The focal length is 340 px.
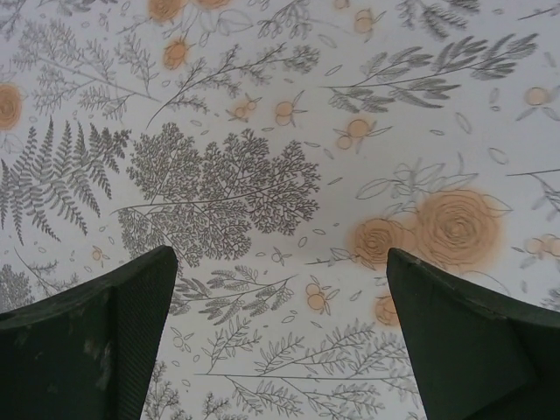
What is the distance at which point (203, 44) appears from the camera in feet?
0.77

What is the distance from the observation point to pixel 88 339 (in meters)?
0.08

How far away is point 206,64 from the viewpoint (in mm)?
233

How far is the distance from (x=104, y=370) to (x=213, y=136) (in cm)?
16.9

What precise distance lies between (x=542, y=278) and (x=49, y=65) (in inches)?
14.73

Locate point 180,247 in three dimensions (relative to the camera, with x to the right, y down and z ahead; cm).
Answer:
(-6.8, 2.6, 24.2)

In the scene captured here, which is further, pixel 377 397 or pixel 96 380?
pixel 377 397

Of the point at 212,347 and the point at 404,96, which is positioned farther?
the point at 212,347

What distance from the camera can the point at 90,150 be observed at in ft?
0.88

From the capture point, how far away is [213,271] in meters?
0.23

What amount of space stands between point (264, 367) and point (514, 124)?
203 millimetres

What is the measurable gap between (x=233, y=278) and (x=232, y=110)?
0.367ft

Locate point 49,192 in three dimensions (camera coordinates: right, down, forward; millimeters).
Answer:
(-189, -15, 282)

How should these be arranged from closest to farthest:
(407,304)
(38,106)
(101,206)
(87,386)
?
(87,386), (407,304), (101,206), (38,106)

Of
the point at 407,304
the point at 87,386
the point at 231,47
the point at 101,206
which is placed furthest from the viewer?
the point at 101,206

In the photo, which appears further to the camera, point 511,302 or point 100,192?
point 100,192

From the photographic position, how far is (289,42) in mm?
214

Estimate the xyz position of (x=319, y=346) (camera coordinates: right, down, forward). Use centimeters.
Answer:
(2.7, 8.4, 21.2)

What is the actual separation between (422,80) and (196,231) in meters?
0.17

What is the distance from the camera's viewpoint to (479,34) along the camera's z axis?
18.0 centimetres

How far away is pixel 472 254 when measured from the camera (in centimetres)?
18.4

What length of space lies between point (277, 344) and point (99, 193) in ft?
0.58

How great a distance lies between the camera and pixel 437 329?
10.3cm
